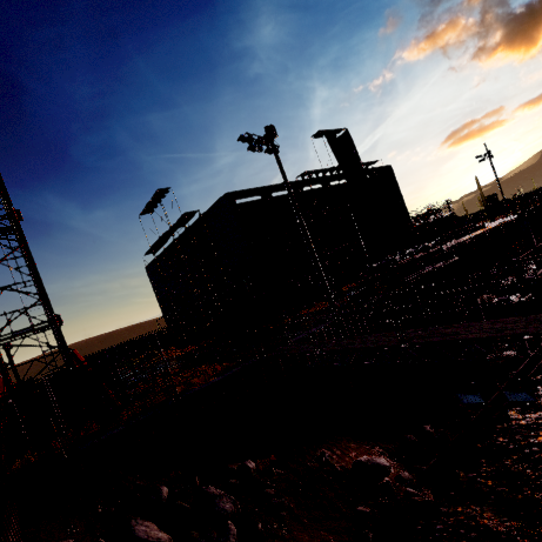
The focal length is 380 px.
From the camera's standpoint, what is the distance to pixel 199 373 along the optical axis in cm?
1796

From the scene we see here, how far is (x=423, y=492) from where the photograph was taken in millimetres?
12886

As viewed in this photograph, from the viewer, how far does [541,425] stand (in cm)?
467

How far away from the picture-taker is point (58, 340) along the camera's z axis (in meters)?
17.7

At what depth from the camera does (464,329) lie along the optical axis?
378 inches

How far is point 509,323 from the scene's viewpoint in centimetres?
877
